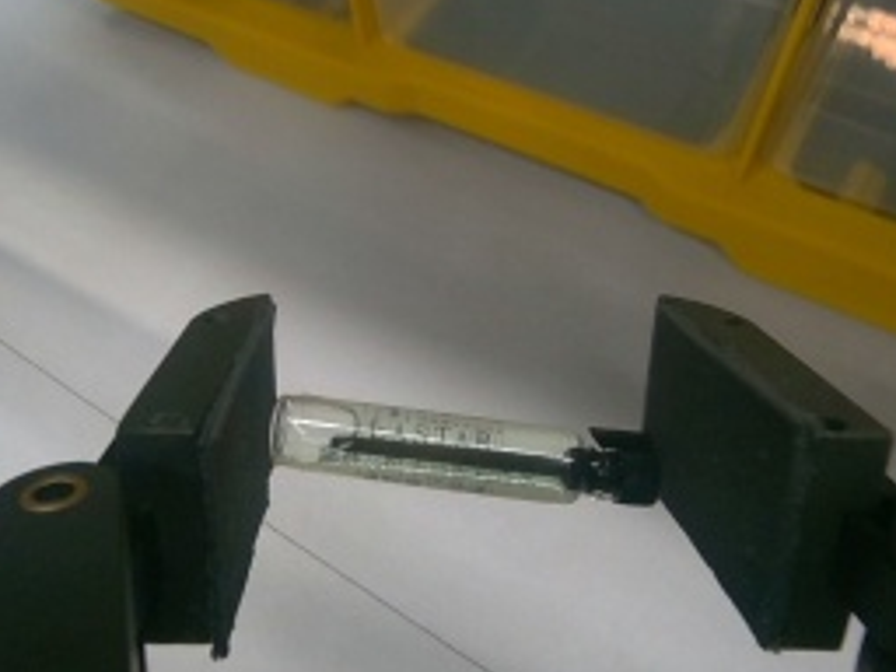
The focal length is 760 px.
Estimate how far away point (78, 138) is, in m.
0.276
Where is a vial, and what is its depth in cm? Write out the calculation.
Location: (383, 442)
Edges: (276, 428), (574, 469)
Apparent span = √((574 - 276)² + (469 - 428)²) = 301 px
Actual span ≈ 3.4 cm
Distance = focal length × actual span / apparent span = 760 × 3.4 / 301 = 8.6 cm
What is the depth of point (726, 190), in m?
0.198
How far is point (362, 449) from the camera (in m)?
0.085
